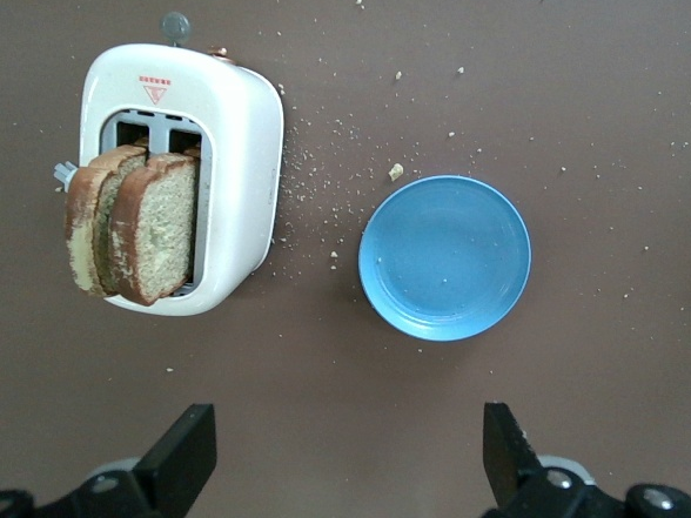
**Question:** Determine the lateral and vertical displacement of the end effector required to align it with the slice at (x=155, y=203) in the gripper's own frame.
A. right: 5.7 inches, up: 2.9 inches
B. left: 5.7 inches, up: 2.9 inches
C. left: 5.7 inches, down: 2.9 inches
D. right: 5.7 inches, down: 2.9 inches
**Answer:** B

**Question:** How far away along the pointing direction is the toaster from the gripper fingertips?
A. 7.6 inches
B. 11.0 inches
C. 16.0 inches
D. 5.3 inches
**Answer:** A

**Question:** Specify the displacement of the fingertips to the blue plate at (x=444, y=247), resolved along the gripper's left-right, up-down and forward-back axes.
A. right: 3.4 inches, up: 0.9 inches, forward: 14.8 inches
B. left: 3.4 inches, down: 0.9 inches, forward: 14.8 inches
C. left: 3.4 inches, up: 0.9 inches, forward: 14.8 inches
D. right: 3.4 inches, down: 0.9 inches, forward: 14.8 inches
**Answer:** A

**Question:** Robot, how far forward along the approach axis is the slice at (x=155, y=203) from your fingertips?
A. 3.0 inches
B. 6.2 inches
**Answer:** B

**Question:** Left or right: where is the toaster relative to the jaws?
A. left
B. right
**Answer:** A

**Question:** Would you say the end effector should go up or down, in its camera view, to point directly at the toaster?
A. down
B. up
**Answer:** B

